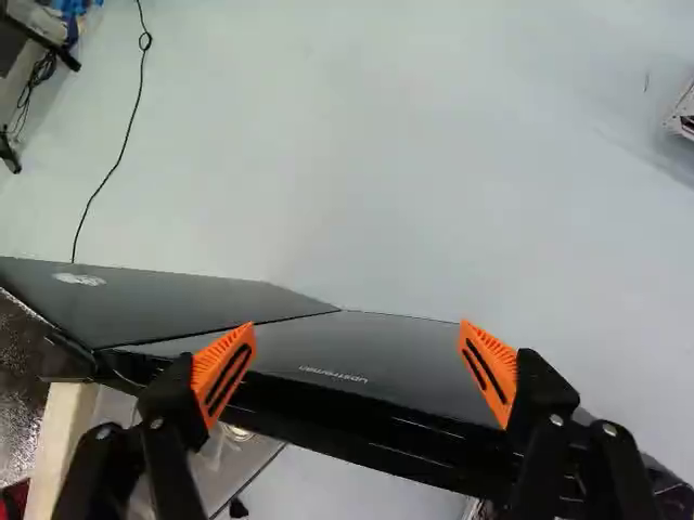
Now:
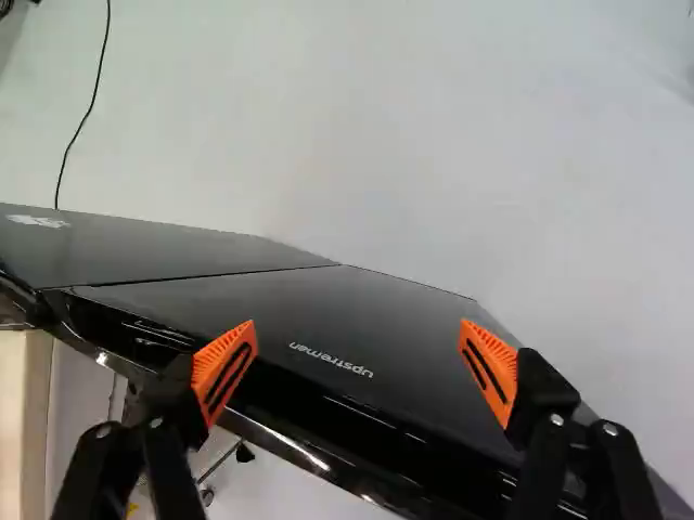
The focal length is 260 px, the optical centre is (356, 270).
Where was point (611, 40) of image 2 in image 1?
[575, 113]
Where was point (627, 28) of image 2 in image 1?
[589, 102]
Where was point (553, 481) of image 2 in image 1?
on the gripper
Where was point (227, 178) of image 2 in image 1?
[237, 229]
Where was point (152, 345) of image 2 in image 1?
hidden
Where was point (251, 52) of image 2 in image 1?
[264, 123]
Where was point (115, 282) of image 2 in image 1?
[154, 341]
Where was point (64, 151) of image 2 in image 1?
[86, 204]
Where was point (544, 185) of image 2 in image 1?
[526, 237]
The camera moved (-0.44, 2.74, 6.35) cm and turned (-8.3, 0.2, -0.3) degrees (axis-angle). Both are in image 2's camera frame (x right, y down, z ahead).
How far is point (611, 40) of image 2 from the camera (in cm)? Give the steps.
Match in image 1: (575, 113)
Lens distortion: too large to triangulate
Depth ≈ 73.1 cm
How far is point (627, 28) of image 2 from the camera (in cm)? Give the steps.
Match in image 1: (589, 102)
Lens distortion: too large to triangulate
Depth ≈ 71.7 cm
